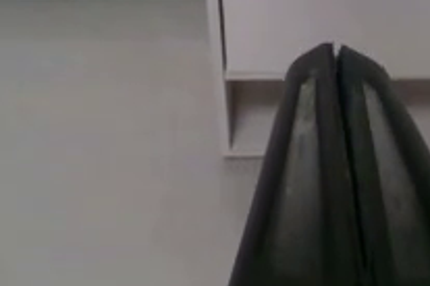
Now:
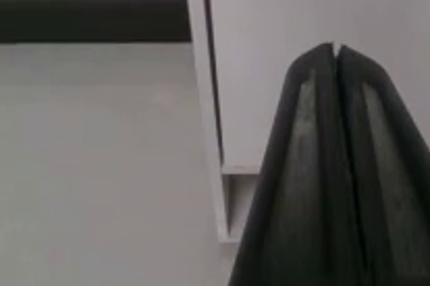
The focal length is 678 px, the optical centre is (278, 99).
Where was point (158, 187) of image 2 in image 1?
[169, 113]
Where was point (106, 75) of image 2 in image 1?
[121, 21]
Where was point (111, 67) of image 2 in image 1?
[124, 14]
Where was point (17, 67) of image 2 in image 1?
[40, 15]
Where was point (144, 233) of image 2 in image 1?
[157, 151]
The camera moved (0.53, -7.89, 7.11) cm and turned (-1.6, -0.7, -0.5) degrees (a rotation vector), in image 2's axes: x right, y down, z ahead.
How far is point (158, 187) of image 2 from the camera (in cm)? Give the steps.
Match in image 1: (169, 113)
Lens distortion: small
Corrected for the turn = (169, 113) rotated by (1.6, 0.7, 0.5) degrees = (177, 93)
Disparity in y = 93 − 187 = -94 px
Pixels from centre = 93 − 99 = -6 px
Depth = (focal length × move down − pixels from centre × move ahead) ÷ disparity = (678 × (-7.89) − (-6) × 7.11) ÷ (-94) = (-5349.42 − (-42.66)) ÷ (-94) = -5306.76 ÷ (-94) = 56.5 cm
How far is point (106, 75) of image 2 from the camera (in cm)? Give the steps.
Match in image 1: (121, 21)
Lens distortion: small
Corrected for the turn = (121, 21) rotated by (1.6, 0.7, 0.5) degrees = (130, 1)
Disparity in y = 1 − 75 = -74 px
Pixels from centre = 1 − 99 = -98 px
Depth = (focal length × move down − pixels from centre × move ahead) ÷ disparity = (678 × (-7.89) − (-98) × 7.11) ÷ (-74) = (-5349.42 − (-696.78)) ÷ (-74) = -4652.64 ÷ (-74) = 62.9 cm
